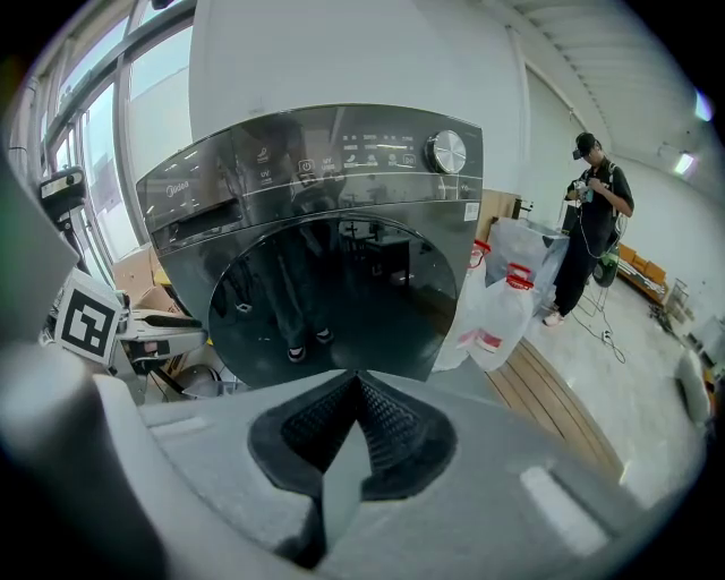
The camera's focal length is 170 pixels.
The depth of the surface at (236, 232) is 19.6 cm.
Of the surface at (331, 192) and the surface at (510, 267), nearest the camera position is the surface at (331, 192).
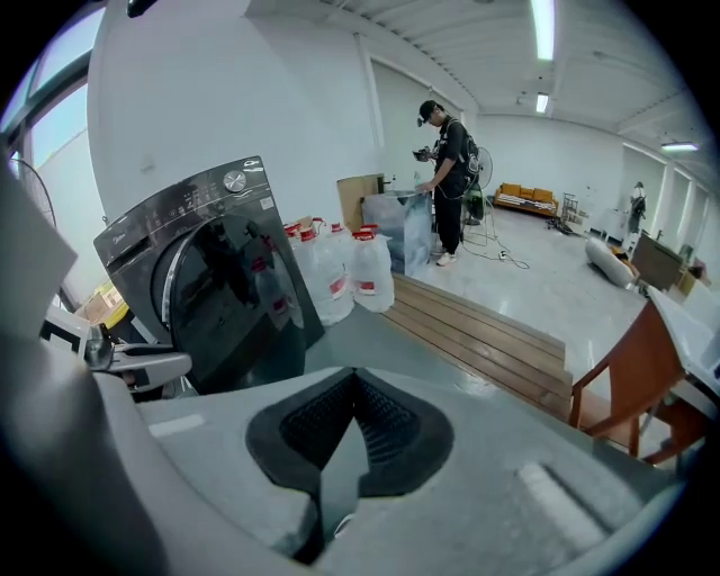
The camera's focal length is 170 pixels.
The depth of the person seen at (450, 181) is 129.7 cm.
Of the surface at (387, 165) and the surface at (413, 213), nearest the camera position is the surface at (413, 213).
